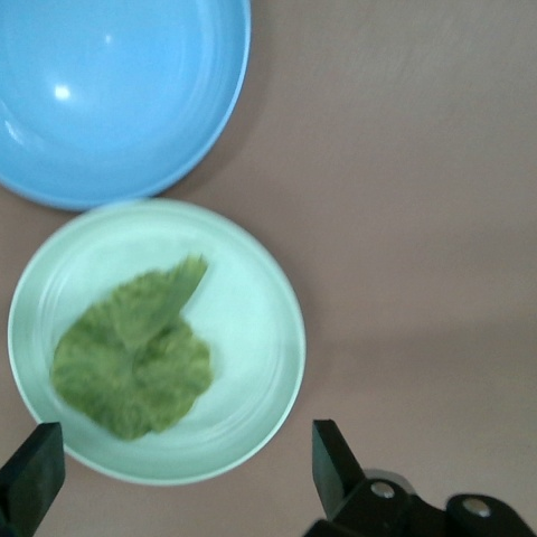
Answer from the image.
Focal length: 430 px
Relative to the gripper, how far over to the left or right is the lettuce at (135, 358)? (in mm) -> 43 millimeters left
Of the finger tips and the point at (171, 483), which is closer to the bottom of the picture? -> the point at (171, 483)
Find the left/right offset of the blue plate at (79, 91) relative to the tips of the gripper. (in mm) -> 75 millimeters left
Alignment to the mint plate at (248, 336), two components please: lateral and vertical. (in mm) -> 33 millimeters right / 0 millimeters up
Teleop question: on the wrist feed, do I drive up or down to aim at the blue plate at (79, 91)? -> up
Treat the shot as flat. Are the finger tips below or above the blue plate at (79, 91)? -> below
